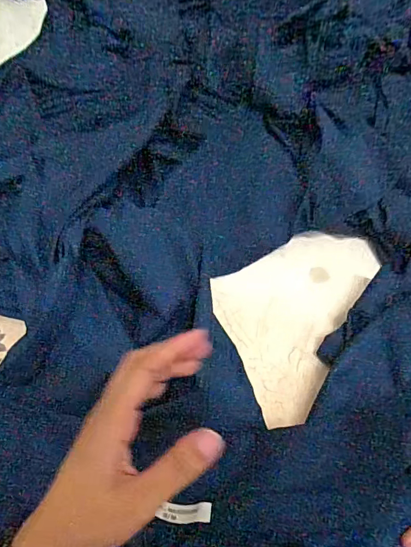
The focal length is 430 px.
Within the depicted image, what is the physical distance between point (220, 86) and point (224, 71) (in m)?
0.027

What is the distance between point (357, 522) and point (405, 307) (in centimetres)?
22.5

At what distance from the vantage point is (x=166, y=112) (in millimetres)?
538

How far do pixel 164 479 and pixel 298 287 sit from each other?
31.1 centimetres

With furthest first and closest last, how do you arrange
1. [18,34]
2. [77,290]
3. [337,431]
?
[18,34] → [77,290] → [337,431]

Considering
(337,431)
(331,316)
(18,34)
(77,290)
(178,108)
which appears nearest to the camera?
(337,431)

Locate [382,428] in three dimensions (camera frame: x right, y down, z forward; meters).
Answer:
(0.152, 0.138, 0.377)

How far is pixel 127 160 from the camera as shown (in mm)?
487

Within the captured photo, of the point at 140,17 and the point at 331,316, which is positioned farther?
the point at 140,17

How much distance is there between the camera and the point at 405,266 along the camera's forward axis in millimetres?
499

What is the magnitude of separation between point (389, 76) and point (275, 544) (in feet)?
1.738

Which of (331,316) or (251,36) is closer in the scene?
(331,316)

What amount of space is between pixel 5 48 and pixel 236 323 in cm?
55.0

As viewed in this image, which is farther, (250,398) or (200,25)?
(200,25)

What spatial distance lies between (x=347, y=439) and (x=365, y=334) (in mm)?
107

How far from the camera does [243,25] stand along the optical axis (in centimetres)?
63.1

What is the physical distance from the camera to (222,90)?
553 millimetres

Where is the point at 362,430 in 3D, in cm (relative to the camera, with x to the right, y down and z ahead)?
(13.5, 13.9, 37.6)

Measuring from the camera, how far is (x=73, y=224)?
0.435 metres

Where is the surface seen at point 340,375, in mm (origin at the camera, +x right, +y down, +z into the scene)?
(122, 97, 403)

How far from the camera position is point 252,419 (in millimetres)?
396

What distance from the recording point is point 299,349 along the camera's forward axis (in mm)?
451

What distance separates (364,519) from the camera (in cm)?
32.7
